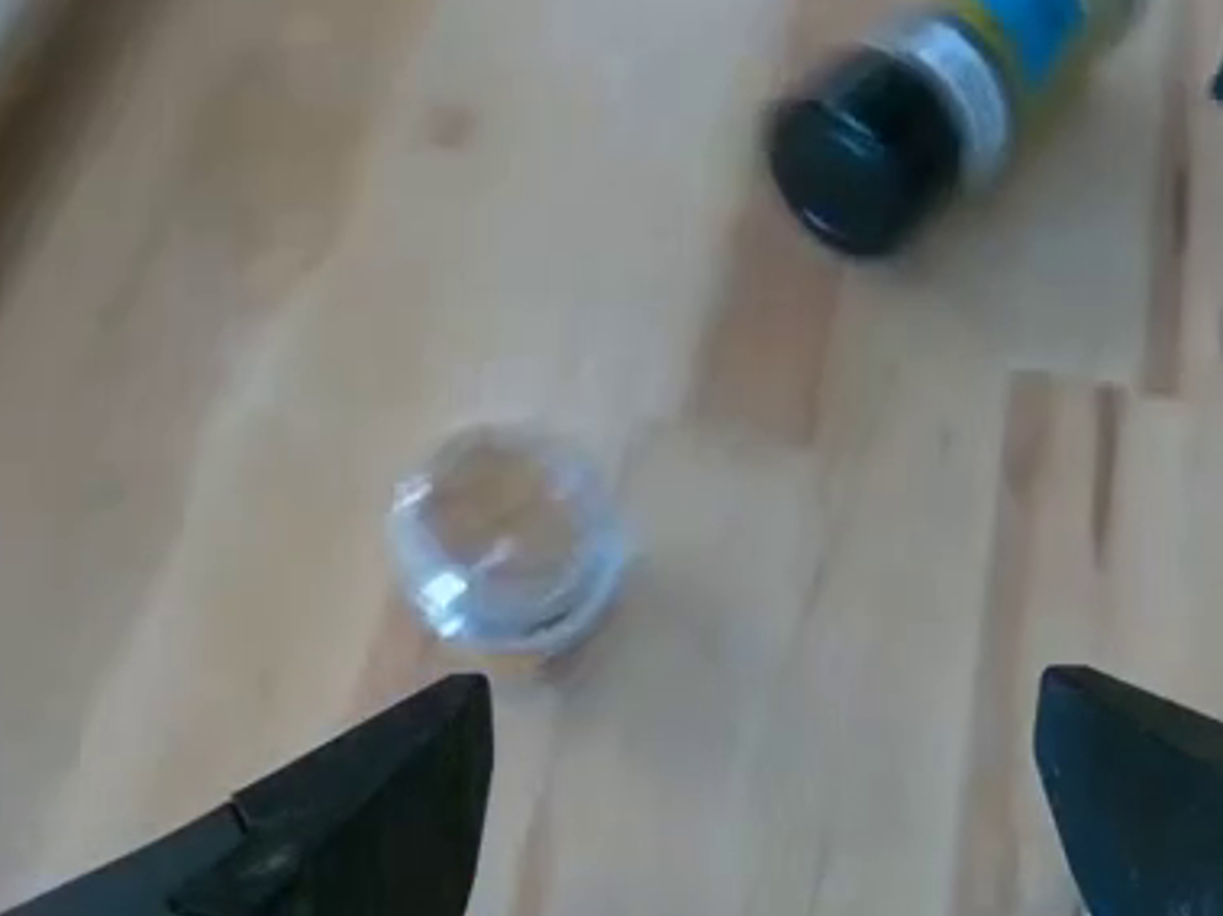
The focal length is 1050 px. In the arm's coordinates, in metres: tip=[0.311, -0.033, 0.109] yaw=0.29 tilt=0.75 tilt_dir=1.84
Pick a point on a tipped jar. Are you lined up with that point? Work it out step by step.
Tipped jar: at (940, 91)
Spot straight below the gripper: (695, 846)
Gap right in the picture ~ 0.055 m
Gap up in the picture ~ 0.160 m
Picture right, in the arm's axes = (cos(yaw), sin(yaw)) = (cos(0.29), sin(0.29)) = (0.958, 0.286)
Picture up, in the arm's axes = (-sin(yaw), cos(yaw)) = (-0.286, 0.958)
Move = gap right * picture right + gap up * picture up = 0.055 * (0.958, 0.286) + 0.160 * (-0.286, 0.958) = (0.007, 0.169) m
Goal = tip + move = (0.311, -0.033) + (0.007, 0.169) = (0.318, 0.136) m
Distance to move = sqrt(0.007**2 + 0.169**2) = 0.169 m
Lined up (within 0.02 m)? 0.169 >= 0.02, so no
